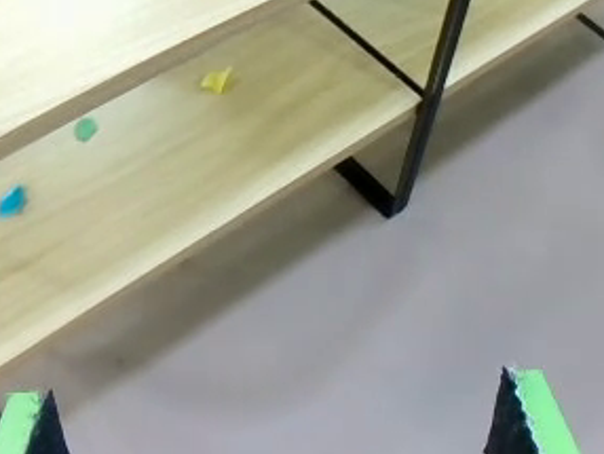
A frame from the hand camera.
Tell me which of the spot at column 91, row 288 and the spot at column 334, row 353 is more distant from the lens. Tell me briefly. The spot at column 334, row 353 sits farther back.
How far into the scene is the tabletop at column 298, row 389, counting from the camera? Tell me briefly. Maybe 622 mm.
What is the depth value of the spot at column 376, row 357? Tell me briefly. 643 mm, roughly.
